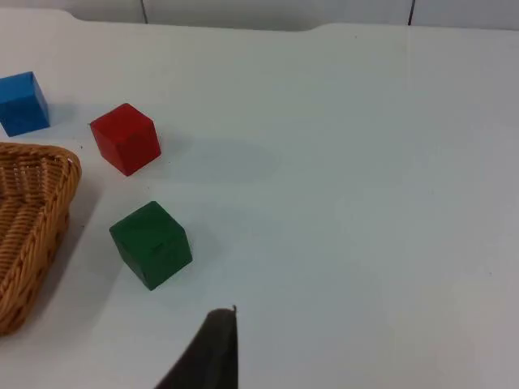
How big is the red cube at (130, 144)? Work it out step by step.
Physical span ≈ 6.8 cm
Edge pixels: (111, 110), (143, 166)
Span in the image = √((143 − 111)² + (166 − 110)²) = 64 px
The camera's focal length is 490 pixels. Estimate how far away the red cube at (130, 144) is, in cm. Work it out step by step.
Distance = focal length × physical span / span in the image = 490 × 6.8 / 64 = 52.1 cm
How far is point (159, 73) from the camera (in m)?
0.664
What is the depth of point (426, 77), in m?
0.637
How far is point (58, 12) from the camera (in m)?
0.779
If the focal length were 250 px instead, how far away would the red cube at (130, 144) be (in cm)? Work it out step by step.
Distance = focal length × physical span / span in the image = 250 × 6.8 / 64 = 26.6 cm
